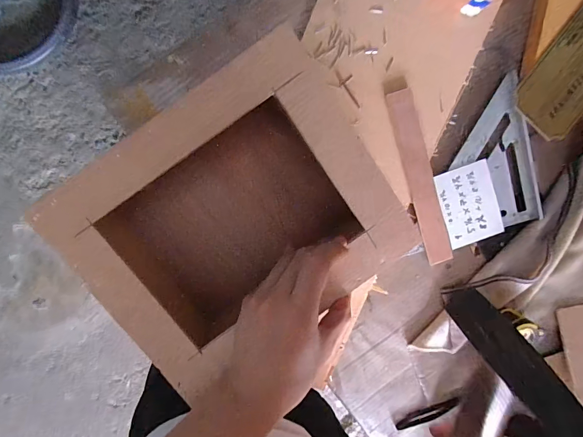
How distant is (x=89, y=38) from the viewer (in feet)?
3.45

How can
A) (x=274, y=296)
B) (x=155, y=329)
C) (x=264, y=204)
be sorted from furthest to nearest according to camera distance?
1. (x=264, y=204)
2. (x=155, y=329)
3. (x=274, y=296)

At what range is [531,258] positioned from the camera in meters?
0.46

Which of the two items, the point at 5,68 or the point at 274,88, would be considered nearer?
the point at 274,88

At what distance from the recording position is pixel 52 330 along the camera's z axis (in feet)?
3.70

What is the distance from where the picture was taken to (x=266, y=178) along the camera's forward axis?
0.41 m

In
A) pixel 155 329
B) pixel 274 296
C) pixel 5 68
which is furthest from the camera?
pixel 5 68

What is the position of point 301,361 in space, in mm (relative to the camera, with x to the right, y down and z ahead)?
(7, 107, 262)

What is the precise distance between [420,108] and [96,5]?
1.09m

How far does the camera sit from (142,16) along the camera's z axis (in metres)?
1.07

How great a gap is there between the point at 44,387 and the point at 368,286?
1.26m

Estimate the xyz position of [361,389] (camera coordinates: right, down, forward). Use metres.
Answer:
(0.092, 0.227, 0.474)

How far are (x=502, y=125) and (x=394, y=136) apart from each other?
13.7 cm

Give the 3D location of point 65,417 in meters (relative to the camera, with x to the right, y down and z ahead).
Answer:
(-0.778, 0.686, 1.173)

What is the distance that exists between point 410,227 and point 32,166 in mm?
1211

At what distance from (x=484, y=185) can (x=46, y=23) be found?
1241 mm

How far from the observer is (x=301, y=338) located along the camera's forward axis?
251mm

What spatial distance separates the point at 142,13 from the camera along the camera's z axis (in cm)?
106.6

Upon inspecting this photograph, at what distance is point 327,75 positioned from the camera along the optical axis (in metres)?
0.41

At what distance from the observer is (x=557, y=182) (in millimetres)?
467

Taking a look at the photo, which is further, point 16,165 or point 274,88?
point 16,165

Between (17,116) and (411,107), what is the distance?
1.17 m
